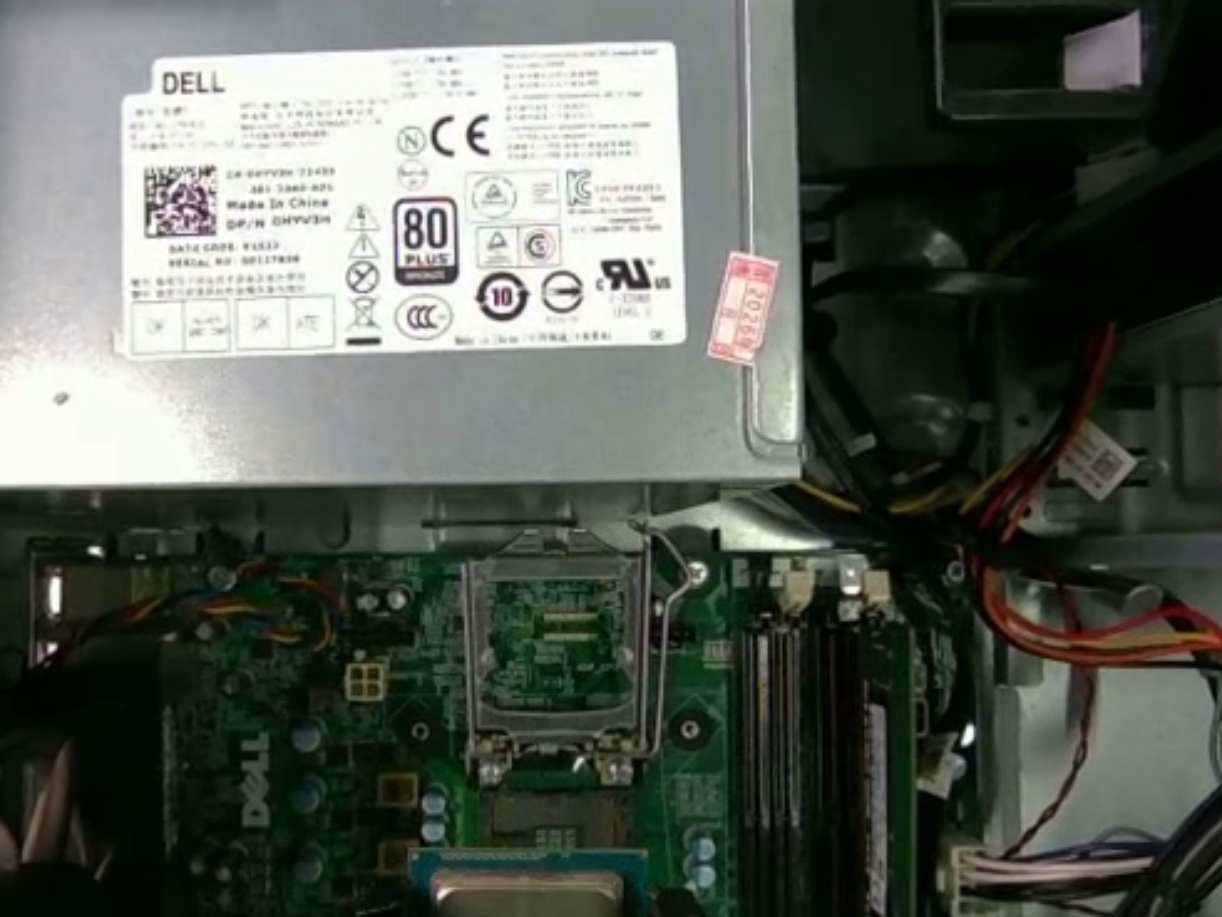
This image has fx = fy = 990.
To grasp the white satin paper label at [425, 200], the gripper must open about 42 mm.
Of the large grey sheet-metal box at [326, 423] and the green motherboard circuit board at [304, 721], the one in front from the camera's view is the large grey sheet-metal box.
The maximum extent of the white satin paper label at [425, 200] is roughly 77 mm.
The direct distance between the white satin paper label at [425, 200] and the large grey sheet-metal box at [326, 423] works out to 34 mm.
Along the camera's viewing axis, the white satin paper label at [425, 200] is 136 mm out.
